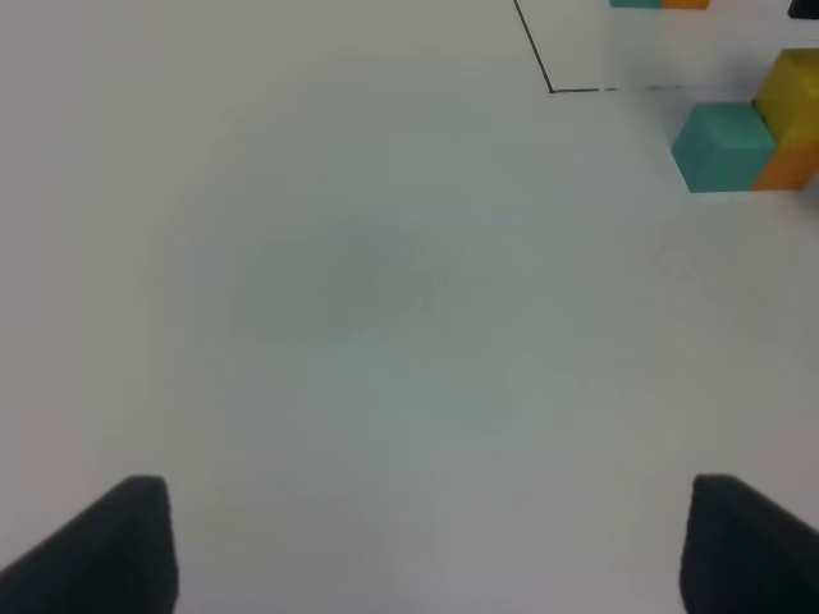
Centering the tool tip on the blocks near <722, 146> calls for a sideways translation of 18.2 cm to the right.
